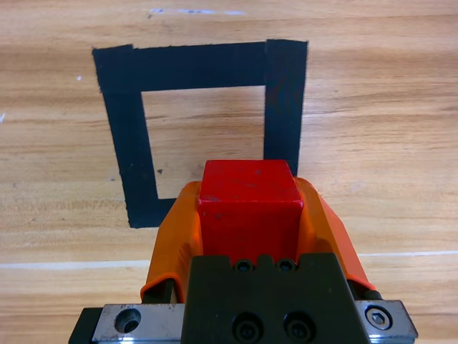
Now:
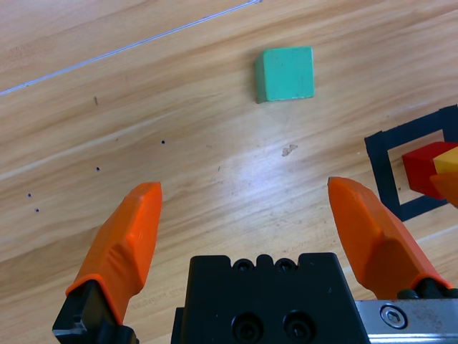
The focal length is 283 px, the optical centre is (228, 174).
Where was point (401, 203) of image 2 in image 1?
[160, 196]
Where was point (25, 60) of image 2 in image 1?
out of view
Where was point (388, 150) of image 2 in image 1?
[144, 93]
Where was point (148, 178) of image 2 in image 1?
out of view
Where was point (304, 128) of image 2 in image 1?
out of view
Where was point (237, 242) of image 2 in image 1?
out of view
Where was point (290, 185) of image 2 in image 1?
out of view
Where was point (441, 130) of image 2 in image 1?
[261, 89]
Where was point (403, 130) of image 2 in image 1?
[181, 59]
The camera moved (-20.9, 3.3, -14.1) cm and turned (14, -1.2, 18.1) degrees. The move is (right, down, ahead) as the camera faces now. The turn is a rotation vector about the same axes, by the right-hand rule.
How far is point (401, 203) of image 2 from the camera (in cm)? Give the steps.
Same point in image 1: (160, 196)
Lens distortion: small
With the camera's turn undone = (160, 196) rotated by (-14, 1.2, -18.1) degrees = (184, 288)
Parallax in x = 184 - 401 = -217 px
Pixels from centre = 184 - 228 = -44 px
Depth = (focal length * move right - pixels from centre * move ahead) / parallax = (283 * (-20.9) - (-44) * (-14.1)) / (-217) = (-5914.7 - 620.4) / (-217) = -6535.1 / (-217) = 30.1 cm
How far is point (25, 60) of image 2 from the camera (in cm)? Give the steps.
Same point in image 1: out of view, so can't triangulate
Depth by eye: about 24.4 cm
